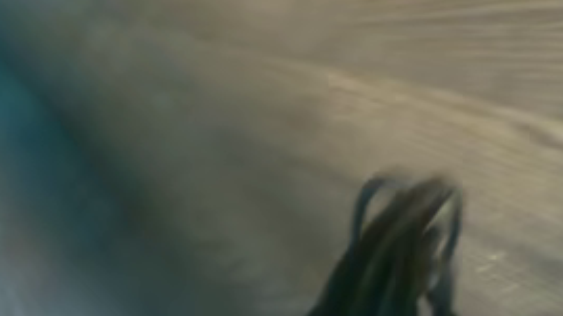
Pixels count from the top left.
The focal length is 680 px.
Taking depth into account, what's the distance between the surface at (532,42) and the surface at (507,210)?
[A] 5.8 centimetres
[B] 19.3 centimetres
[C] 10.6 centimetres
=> C
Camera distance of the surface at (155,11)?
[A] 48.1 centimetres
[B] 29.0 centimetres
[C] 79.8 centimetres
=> C
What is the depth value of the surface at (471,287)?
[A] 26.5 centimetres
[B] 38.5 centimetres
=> B
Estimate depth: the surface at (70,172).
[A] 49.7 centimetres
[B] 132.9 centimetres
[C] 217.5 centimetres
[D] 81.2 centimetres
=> D
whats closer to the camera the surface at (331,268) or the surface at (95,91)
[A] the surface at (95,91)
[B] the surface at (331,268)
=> B
